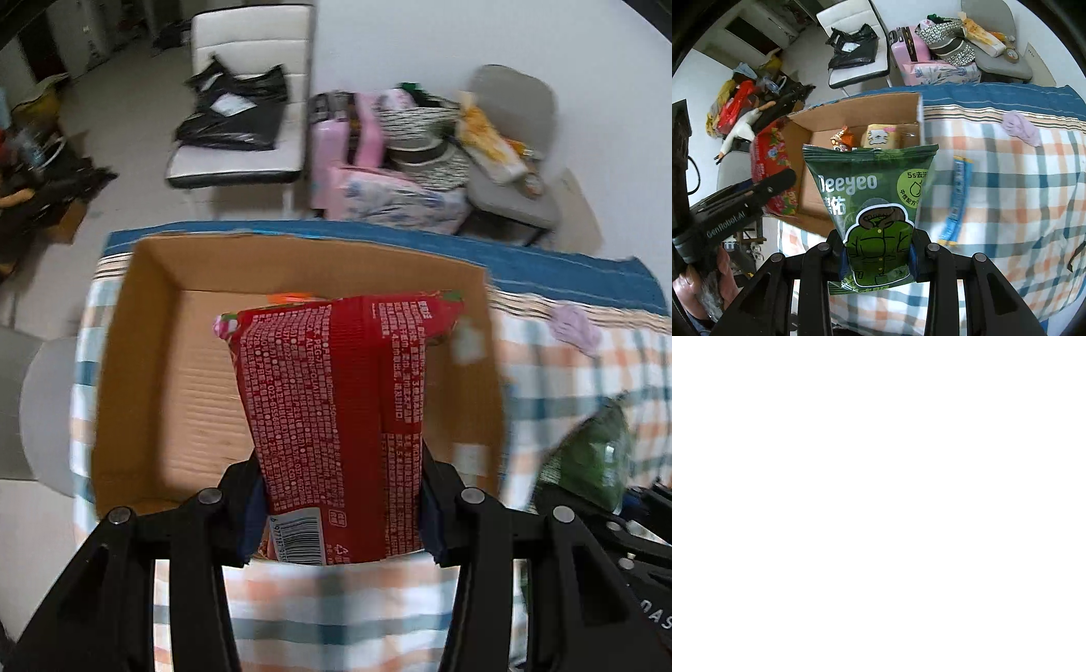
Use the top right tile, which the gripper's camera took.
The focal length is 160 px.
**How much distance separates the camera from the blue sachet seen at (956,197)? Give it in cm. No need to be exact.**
Looks like 28 cm.

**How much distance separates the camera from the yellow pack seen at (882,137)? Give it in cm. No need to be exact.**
Looks like 31 cm.

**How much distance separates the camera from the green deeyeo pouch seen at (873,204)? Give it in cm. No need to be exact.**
Looks like 8 cm.

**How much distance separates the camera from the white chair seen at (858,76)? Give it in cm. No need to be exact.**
Looks like 87 cm.

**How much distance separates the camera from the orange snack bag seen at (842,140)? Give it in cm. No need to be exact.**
Looks like 35 cm.

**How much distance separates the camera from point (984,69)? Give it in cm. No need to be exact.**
Looks like 62 cm.

